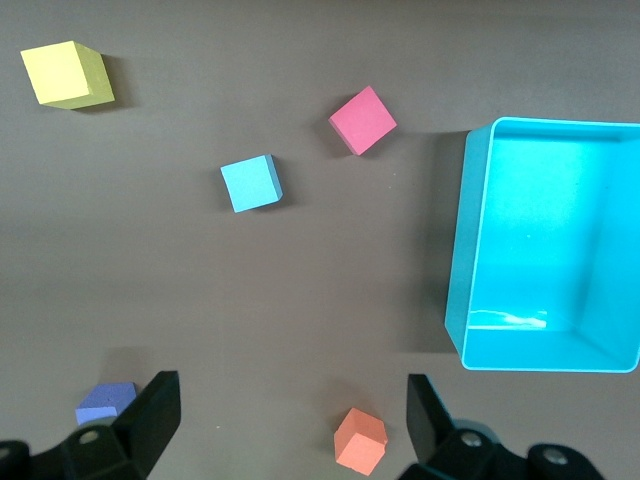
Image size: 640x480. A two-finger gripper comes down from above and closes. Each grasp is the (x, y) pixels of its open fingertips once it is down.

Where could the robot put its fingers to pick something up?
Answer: [[66, 113], [81, 41]]

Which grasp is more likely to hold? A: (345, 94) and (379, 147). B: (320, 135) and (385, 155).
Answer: A

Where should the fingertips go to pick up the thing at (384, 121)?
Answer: [[336, 142], [386, 102]]

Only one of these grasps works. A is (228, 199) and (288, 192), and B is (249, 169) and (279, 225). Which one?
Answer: A

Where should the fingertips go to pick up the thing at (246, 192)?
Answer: [[225, 190], [282, 174]]

